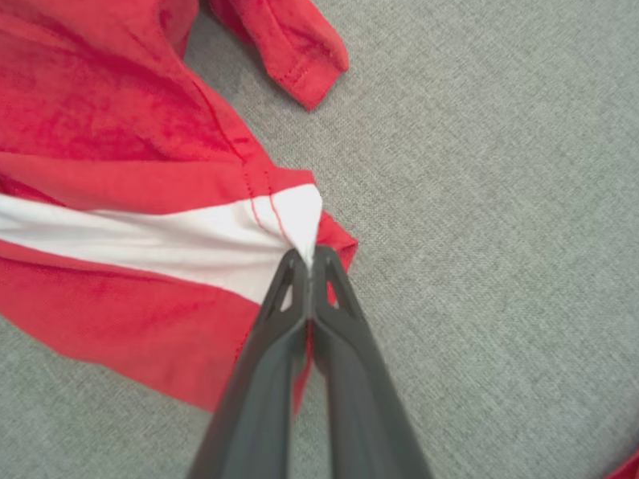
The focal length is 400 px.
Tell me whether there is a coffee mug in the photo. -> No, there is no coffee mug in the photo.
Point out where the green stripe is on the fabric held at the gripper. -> The stripe is white, not green.
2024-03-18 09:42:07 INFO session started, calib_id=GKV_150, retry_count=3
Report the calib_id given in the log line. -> GKV_150
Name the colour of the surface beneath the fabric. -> The surface beneath the fabric is grey.
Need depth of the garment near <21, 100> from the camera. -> ~108 millimetres
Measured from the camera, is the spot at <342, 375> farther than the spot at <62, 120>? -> no
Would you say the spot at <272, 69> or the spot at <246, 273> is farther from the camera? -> the spot at <272, 69>
